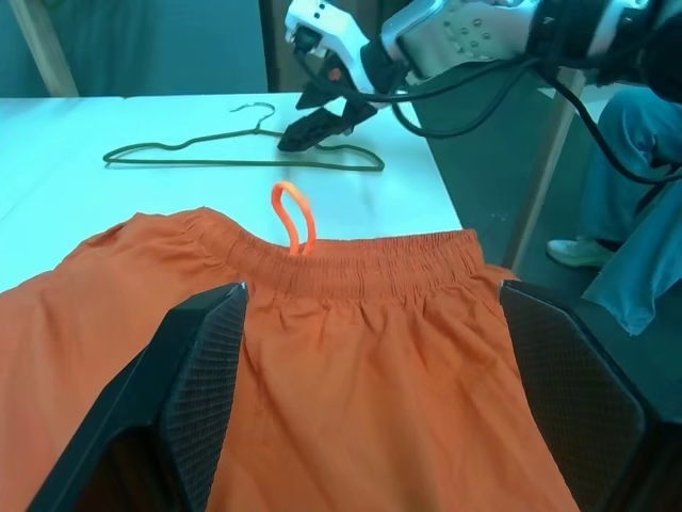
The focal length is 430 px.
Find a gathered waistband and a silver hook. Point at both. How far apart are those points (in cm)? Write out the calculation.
Gathered waistband: pixel (418, 264), depth ≈ 26.6 cm
Silver hook: pixel (254, 104), depth ≈ 58.7 cm
Gap across the image ≈ 27.4 cm
Depth gap = 58.7 − 26.6 = 32.1 cm
Straight-line distance = √(gap across the image² + depth gap²) = √(27.4² + 32.1²) = 42.2 cm
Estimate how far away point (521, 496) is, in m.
0.167
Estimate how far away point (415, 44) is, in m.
0.335
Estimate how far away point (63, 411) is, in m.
0.198
